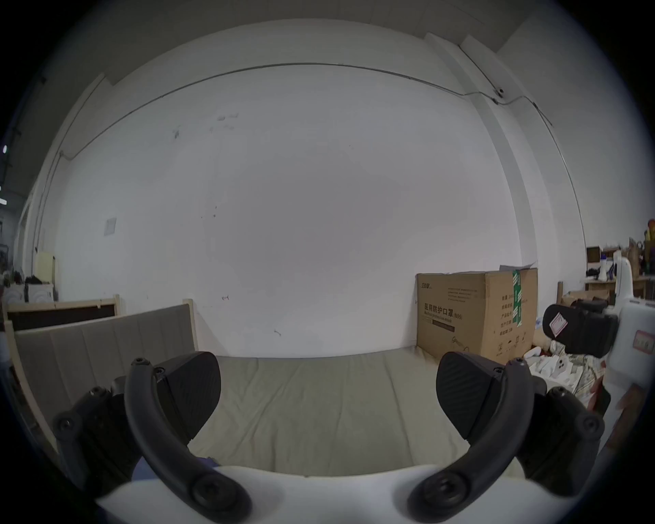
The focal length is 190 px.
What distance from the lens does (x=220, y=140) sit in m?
1.187

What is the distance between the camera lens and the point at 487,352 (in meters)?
0.610

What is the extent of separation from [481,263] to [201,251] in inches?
84.77

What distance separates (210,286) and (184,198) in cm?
70.0

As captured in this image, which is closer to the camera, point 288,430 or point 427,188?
point 288,430

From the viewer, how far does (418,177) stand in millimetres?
1298

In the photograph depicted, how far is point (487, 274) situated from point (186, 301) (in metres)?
1.685

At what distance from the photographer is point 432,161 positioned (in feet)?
4.338

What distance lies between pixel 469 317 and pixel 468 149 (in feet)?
5.605

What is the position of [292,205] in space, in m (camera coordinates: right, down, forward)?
(-0.229, -0.367, 1.202)

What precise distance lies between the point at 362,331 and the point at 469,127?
238.7cm

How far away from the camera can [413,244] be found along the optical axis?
125.9 centimetres

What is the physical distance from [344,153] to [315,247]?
72.4 cm

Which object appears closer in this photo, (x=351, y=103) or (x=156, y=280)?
(x=156, y=280)

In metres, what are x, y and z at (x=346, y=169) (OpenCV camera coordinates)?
(0.128, -0.652, 1.251)

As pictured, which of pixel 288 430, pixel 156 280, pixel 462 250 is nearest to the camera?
pixel 288 430

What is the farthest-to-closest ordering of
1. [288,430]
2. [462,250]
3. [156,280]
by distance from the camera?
[462,250]
[156,280]
[288,430]

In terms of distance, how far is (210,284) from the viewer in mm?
1117

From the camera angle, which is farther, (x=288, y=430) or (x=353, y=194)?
(x=353, y=194)

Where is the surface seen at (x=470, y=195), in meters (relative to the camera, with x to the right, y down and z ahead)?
(1.251, -0.586, 1.339)

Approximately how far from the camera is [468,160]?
1.370 m

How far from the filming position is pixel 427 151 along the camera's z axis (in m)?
1.326

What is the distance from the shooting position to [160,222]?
110.0 cm
